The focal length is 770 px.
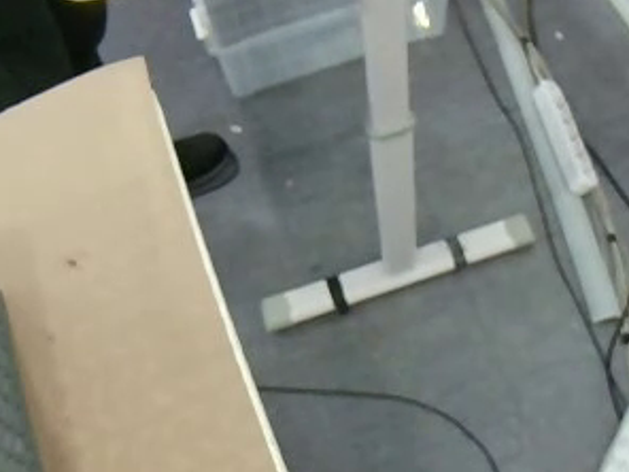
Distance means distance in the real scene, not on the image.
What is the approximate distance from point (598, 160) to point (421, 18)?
0.481m

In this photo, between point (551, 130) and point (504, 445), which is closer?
point (504, 445)

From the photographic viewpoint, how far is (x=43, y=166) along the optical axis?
1.536ft

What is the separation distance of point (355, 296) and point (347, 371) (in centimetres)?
13.3

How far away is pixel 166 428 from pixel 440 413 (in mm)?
945

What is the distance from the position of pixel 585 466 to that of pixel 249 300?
65.9 centimetres

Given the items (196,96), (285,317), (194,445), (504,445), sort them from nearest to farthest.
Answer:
(194,445)
(504,445)
(285,317)
(196,96)

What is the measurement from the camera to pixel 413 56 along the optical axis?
164.1 cm

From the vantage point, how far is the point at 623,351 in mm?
1246

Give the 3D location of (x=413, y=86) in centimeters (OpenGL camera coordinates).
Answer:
(20.0, 31.6, -159.8)

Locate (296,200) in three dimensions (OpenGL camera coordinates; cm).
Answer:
(-3.6, 6.8, -149.8)

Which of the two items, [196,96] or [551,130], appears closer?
[551,130]

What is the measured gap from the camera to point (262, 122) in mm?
1606

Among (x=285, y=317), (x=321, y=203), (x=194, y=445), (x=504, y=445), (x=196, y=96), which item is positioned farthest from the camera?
(x=196, y=96)

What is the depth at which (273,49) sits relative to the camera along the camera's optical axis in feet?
5.146

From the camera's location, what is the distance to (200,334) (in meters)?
0.395

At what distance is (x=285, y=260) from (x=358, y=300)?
16.6 cm

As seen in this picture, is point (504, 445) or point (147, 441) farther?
point (504, 445)

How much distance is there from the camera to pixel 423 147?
59.79 inches

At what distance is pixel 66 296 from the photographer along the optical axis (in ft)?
1.376

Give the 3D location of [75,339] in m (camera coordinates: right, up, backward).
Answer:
(-0.131, -0.053, -0.405)

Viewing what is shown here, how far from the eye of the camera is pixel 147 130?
0.468 metres

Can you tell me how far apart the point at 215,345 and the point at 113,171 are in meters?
0.135
